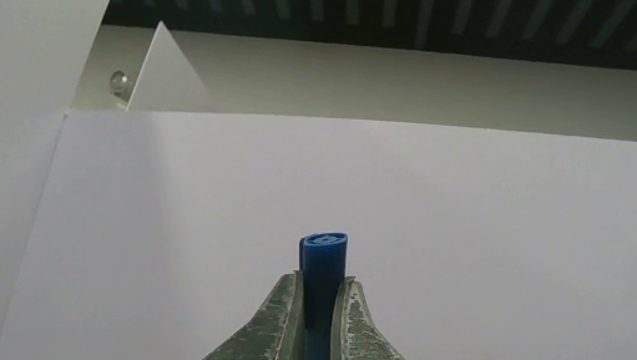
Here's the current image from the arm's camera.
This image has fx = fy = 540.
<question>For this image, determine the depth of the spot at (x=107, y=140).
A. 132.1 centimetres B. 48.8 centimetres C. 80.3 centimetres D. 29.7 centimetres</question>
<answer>C</answer>
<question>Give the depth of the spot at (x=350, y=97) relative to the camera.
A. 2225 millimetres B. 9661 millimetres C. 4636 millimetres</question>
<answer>A</answer>
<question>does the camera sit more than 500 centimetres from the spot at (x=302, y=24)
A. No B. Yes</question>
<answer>A</answer>
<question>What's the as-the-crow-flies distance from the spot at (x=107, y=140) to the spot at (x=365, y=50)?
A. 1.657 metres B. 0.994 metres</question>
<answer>A</answer>
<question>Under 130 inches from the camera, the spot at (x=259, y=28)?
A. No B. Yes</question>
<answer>B</answer>
